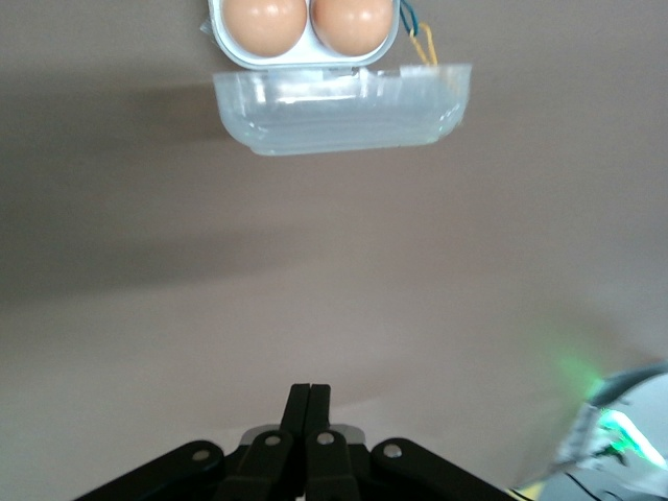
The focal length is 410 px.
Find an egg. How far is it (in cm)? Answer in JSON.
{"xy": [265, 26], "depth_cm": 19.3}
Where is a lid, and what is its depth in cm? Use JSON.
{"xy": [316, 110], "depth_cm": 14.4}
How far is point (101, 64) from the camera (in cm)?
23.1
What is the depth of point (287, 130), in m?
0.146
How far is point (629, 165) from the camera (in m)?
0.373
